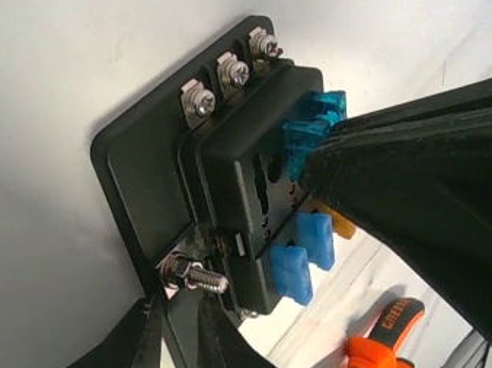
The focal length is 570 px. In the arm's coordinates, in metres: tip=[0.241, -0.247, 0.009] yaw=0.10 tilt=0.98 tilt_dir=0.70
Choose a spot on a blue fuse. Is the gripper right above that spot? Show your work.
Blue fuse: at (288, 261)
Where the gripper would land: (151, 303)
Gap right in the picture ≈ 0.019 m
Gap up in the picture ≈ 0.013 m
Picture right, in the arm's axes = (cos(yaw), sin(yaw)) = (cos(0.10), sin(0.10)) = (0.995, 0.100)
Picture up, in the arm's axes = (-sin(yaw), cos(yaw)) = (-0.100, 0.995)
Move = gap right * picture right + gap up * picture up = 0.019 * (0.995, 0.100) + 0.013 * (-0.100, 0.995) = (0.018, 0.015) m
Target = tip + move = (0.241, -0.247) + (0.018, 0.015) = (0.259, -0.232) m
Length of the move = sqrt(0.018^2 + 0.015^2) = 0.023 m
Lined up (within 0.02 m)? 0.023 >= 0.02, so no
